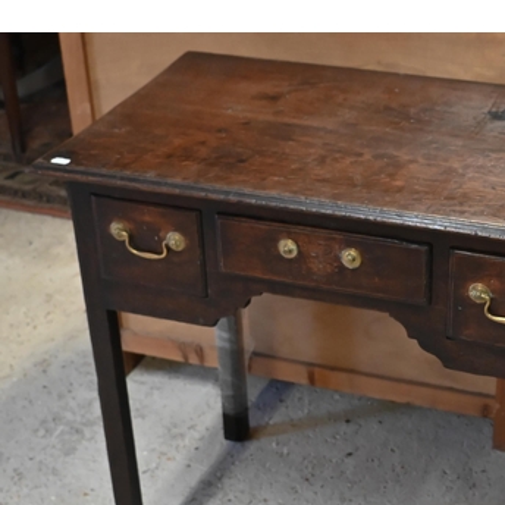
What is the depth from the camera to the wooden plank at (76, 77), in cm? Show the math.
Edges: (70, 32), (84, 129)
Physical size across the view ≈ 19.9 cm
Size in the image = √((84 − 70)² + (129 − 32)²) = 98 px
Focal length ≈ 1130 px
Depth = focal length × physical size / size in the image = 1130 × 19.9 / 98 = 229.5 cm
